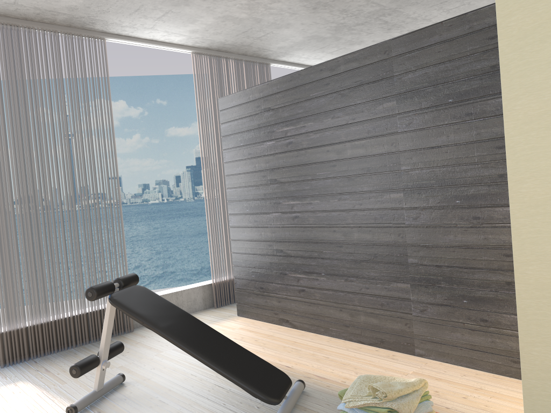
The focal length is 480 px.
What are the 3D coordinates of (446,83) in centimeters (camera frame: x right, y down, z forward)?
(105, -75, 292)

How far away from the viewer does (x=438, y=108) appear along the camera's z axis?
2963 mm

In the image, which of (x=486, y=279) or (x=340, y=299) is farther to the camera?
(x=340, y=299)

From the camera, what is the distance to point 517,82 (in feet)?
5.86

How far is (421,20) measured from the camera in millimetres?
4755

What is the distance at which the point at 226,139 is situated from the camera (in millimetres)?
4603

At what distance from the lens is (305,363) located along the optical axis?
129 inches

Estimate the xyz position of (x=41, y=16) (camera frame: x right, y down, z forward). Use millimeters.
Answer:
(-1890, -1535, 3850)

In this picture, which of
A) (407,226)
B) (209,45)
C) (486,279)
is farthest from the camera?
(209,45)

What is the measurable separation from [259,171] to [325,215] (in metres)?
0.86

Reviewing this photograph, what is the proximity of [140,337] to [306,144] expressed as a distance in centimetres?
226

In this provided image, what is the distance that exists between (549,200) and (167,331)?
1.97 meters

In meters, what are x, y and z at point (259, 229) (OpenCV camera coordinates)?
(-0.14, 0.21, 4.35)

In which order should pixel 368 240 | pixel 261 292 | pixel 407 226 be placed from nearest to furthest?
pixel 407 226, pixel 368 240, pixel 261 292

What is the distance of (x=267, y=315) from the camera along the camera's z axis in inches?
172

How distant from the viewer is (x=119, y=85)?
32.3 meters

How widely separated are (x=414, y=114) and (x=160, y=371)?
247 cm

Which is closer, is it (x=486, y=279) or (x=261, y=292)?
(x=486, y=279)

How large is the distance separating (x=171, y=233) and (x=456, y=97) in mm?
31486

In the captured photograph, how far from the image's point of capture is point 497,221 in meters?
2.76

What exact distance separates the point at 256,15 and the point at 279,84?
743 mm

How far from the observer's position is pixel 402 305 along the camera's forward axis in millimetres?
3286
